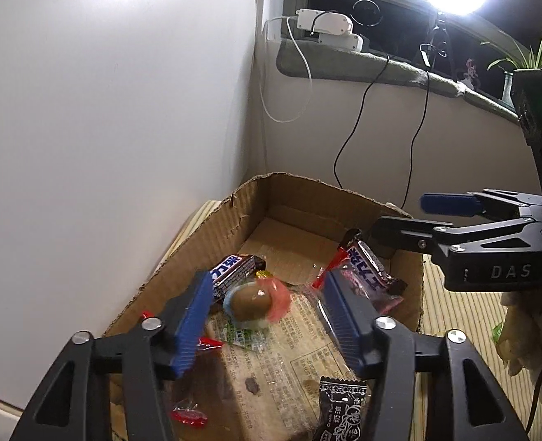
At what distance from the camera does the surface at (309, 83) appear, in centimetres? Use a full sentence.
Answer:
The surface at (309, 83) appears at a camera distance of 46.6 cm.
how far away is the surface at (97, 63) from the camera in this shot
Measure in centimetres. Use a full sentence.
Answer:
The range from the camera to the surface at (97, 63) is 11.2 cm.
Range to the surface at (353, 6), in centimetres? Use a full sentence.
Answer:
The distance between the lens and the surface at (353, 6) is 110.1 cm.
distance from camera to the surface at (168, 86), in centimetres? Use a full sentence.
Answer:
Relative to the camera, the surface at (168, 86) sits at a depth of 20.7 cm.
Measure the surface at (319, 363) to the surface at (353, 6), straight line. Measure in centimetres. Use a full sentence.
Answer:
The direct distance between the surface at (319, 363) and the surface at (353, 6) works out to 177.7 cm.
